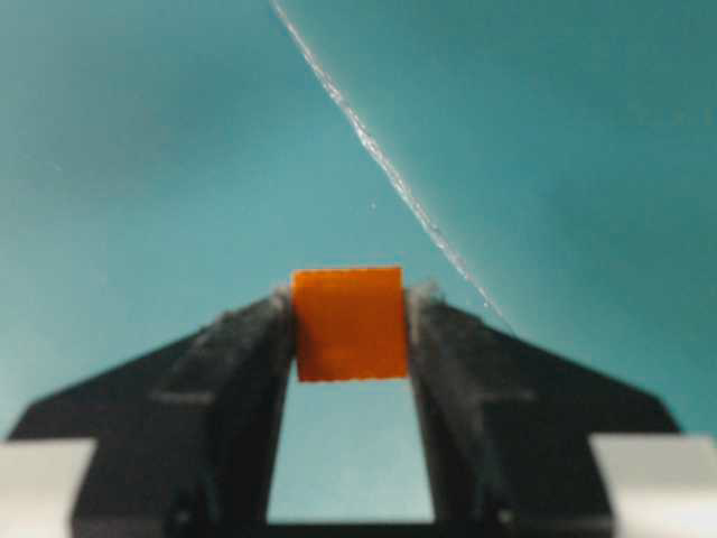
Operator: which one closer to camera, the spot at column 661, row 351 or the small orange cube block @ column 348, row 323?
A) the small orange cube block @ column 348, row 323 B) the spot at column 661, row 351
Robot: A
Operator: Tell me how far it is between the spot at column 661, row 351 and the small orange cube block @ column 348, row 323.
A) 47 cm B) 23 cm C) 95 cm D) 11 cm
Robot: B
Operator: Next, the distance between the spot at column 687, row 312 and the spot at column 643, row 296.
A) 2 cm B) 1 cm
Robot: A
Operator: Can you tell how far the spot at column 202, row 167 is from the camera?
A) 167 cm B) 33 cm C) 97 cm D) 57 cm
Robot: B
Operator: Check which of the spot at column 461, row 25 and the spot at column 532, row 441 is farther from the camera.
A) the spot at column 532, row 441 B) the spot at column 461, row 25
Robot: B
